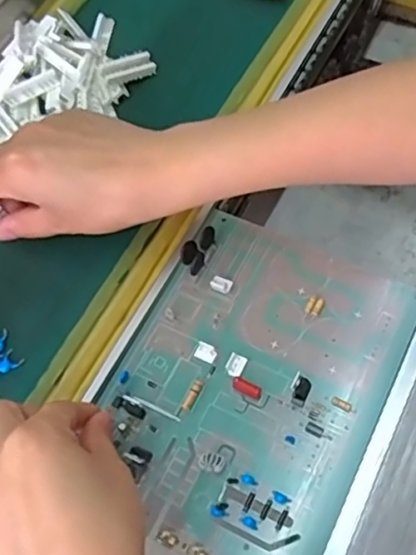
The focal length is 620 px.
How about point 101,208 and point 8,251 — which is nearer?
point 101,208

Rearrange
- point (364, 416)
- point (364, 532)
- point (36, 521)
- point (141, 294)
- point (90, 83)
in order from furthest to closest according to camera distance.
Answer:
1. point (90, 83)
2. point (141, 294)
3. point (364, 416)
4. point (364, 532)
5. point (36, 521)

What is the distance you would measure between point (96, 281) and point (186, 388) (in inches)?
3.40

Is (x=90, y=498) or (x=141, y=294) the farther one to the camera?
(x=141, y=294)

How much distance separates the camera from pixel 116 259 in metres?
0.384

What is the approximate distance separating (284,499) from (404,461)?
0.065 meters

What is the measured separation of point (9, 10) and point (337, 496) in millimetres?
408

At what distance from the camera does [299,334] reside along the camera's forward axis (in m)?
0.356

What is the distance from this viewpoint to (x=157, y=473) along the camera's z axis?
0.338 meters

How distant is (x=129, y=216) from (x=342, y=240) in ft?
0.688

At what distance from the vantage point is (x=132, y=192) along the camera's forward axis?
0.334 meters

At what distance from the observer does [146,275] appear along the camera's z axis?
38.0cm

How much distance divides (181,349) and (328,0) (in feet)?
0.950

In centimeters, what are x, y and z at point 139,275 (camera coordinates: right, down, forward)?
(-4.0, -0.1, 37.9)

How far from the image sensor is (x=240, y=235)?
393mm

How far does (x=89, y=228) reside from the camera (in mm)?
355

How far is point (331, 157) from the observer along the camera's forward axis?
1.067ft

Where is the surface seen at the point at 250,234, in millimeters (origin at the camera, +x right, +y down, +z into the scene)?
(28, -28, 391)

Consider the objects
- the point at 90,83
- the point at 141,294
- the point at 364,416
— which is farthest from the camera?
the point at 90,83

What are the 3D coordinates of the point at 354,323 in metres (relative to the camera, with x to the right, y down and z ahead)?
(0.087, 0.027, 0.354)

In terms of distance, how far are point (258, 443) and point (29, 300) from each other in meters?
0.160

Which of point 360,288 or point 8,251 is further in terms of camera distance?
point 8,251

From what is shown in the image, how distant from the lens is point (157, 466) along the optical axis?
0.339 m
